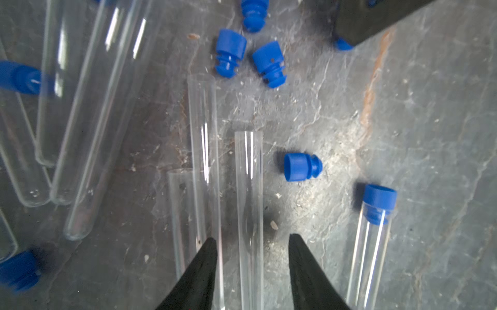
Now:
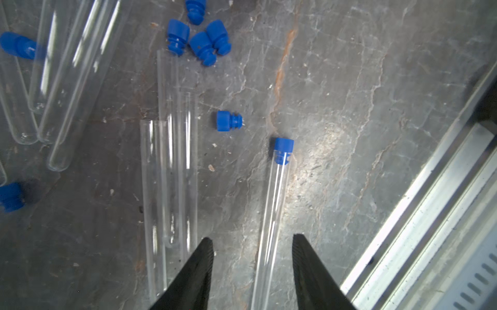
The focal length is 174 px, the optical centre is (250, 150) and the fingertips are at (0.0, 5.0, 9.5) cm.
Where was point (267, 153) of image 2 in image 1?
[350, 204]
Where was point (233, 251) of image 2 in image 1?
out of view
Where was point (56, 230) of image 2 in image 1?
[80, 305]
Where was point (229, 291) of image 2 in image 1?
out of view
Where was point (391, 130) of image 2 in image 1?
out of view
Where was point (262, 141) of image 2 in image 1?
[343, 188]
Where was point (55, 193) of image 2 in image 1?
[76, 261]
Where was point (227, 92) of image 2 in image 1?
[295, 124]
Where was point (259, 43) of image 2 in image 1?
[340, 54]
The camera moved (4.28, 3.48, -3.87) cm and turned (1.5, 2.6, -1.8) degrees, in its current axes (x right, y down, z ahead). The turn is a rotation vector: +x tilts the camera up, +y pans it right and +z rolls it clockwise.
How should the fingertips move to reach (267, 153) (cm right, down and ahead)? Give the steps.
Same point in image 1: (350, 204)
Lens distortion: small
Without the rotation = (350, 204) rotated by (-1.5, -2.6, 1.8) degrees = (339, 211)
Parallax in x = 339 - 267 = 72 px
Pixels from centre = 339 - 250 = 89 px
Depth = (focal length * move right - pixels from centre * move ahead) / parallax = (174 * 4.28 - 89 * (-3.87)) / 72 = (744.72 - (-344.43)) / 72 = 1089.15 / 72 = 15.1 cm
Right of the camera = (x - centre x) * depth / focal length = (267 - 250) * 15.1 / 174 = 1.5 cm
Down from the camera = (y - centre y) * depth / focal length = (153 - 150) * 15.1 / 174 = 0.3 cm
Offset = (right, down, depth) - fingertips = (1.5, 0.3, 15.1) - (0.0, 5.0, 9.5) = (1.5, -4.7, 5.6) cm
Between the fingers? no
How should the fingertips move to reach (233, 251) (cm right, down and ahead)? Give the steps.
Same point in image 1: out of view, so can't triangulate
Depth ≈ 15.6 cm
Right of the camera ≈ -1.6 cm
Down from the camera ≈ 8.5 cm
Offset = (right, down, depth) - fingertips = (-1.6, 8.5, 15.6) - (0.0, 5.0, 9.5) = (-1.6, 3.5, 6.1) cm
Between the fingers? no
